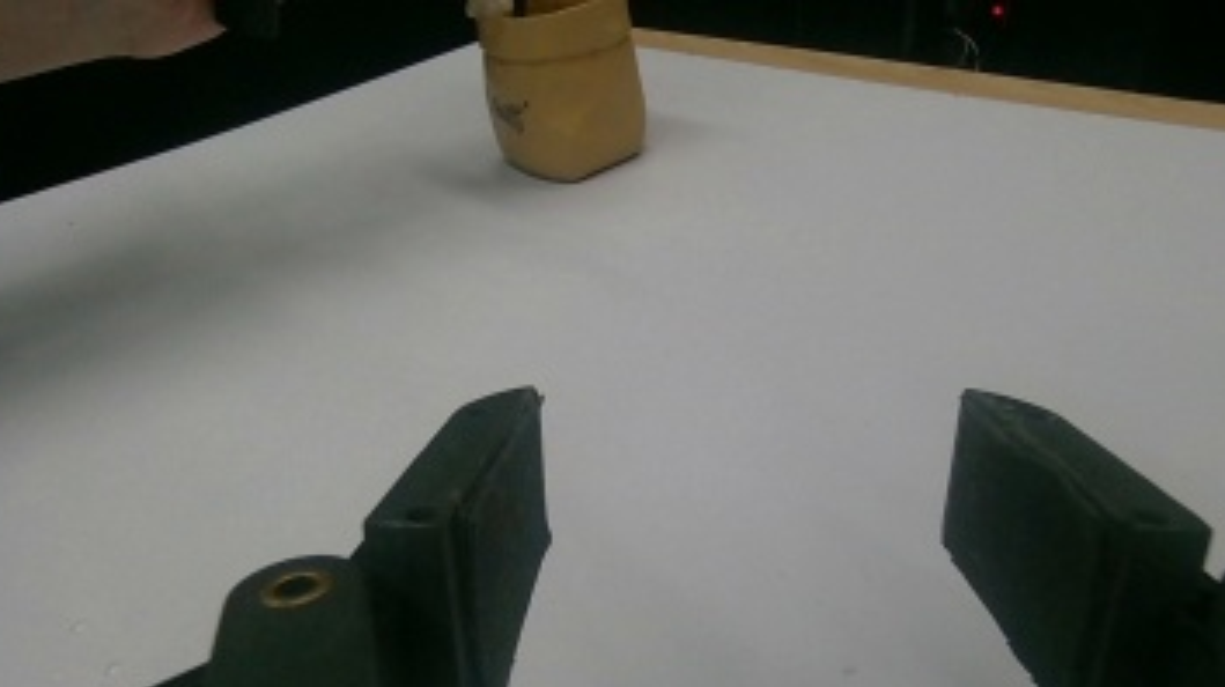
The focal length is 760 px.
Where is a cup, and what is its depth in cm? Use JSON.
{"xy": [563, 81], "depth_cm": 34.4}
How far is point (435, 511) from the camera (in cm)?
7.2
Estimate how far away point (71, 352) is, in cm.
30.3
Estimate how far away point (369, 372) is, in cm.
26.9
